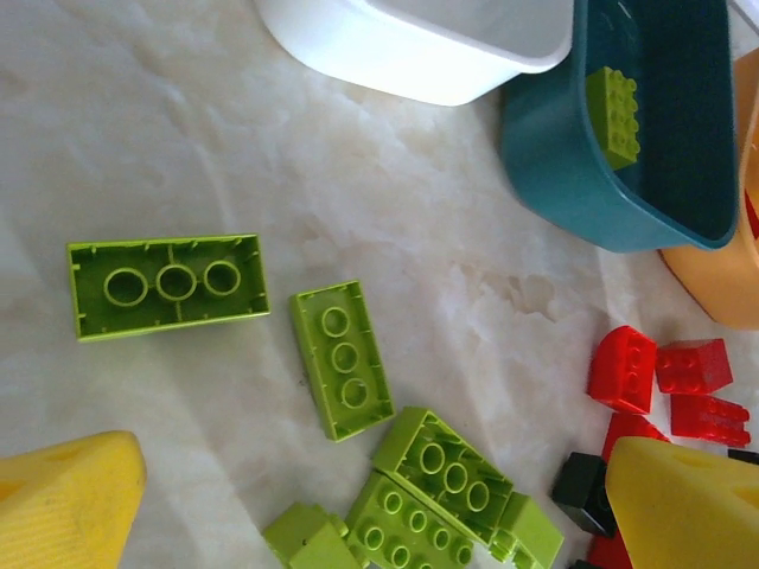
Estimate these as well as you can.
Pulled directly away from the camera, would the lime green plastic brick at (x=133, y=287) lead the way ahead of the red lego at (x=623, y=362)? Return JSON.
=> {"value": "no"}
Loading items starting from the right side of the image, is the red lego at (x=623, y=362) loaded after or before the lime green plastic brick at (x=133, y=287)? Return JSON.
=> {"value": "before"}
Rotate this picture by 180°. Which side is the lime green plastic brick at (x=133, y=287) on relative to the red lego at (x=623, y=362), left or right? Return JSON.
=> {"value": "right"}
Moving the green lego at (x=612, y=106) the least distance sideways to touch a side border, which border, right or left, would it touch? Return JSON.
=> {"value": "right"}
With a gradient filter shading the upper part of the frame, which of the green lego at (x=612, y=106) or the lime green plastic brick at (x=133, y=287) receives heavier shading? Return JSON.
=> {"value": "the green lego"}
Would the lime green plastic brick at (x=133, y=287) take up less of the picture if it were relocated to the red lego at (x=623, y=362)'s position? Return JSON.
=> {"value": "yes"}
